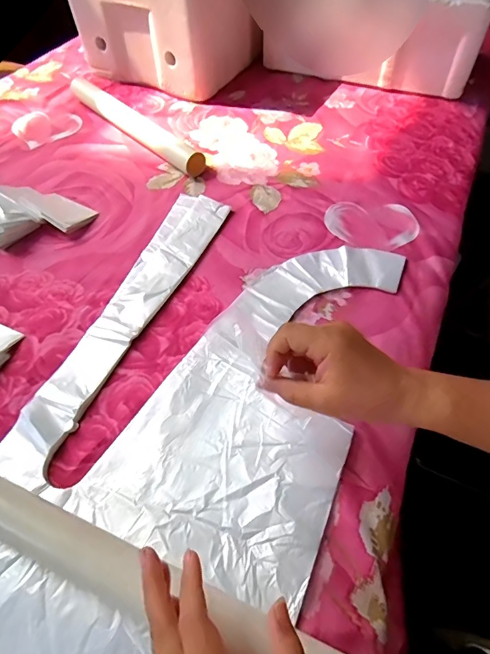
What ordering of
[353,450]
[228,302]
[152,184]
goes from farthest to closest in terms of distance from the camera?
[152,184]
[228,302]
[353,450]

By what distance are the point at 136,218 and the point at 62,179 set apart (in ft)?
0.50

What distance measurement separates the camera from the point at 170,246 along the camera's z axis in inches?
21.41

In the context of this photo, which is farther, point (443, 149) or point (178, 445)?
point (443, 149)

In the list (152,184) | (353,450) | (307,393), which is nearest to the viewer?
(307,393)

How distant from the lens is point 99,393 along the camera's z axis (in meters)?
0.43

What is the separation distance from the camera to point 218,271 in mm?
526

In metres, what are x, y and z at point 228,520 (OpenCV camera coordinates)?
(-0.015, 0.165, 0.350)

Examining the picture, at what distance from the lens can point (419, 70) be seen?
2.384 ft

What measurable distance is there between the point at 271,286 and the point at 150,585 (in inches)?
13.31

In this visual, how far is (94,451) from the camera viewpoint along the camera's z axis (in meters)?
0.39

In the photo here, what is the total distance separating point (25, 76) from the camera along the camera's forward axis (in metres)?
0.82

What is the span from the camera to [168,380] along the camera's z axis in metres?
0.43

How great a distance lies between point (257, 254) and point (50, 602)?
0.42 meters

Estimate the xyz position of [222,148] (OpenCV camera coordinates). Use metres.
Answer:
(-0.038, -0.297, 0.679)

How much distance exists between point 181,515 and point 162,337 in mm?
193

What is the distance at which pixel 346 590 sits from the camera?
0.33m

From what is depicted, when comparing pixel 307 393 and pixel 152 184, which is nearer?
pixel 307 393

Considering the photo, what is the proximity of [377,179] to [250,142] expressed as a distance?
22.1 cm

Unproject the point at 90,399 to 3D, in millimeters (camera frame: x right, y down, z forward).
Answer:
(-159, 75, 420)

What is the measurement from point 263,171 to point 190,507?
49.7 centimetres

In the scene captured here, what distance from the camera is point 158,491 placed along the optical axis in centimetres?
36.5

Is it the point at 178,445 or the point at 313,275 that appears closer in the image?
the point at 178,445
